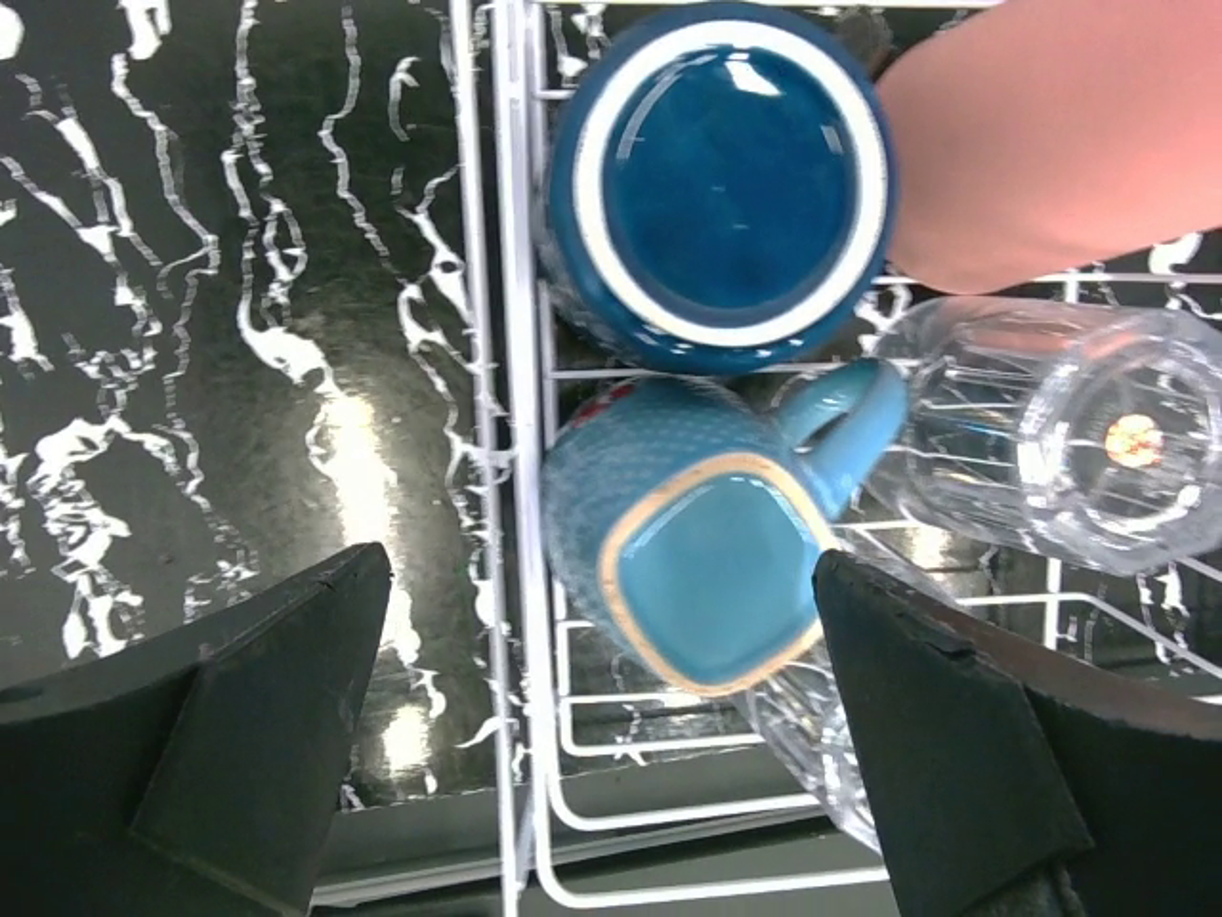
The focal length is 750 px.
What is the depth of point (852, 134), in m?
0.165
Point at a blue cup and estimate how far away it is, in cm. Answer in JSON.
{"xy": [718, 195], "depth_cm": 16.8}
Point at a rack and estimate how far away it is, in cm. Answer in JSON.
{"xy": [527, 96], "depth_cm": 25.4}
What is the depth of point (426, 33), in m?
0.252
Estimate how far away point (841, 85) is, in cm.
16.3
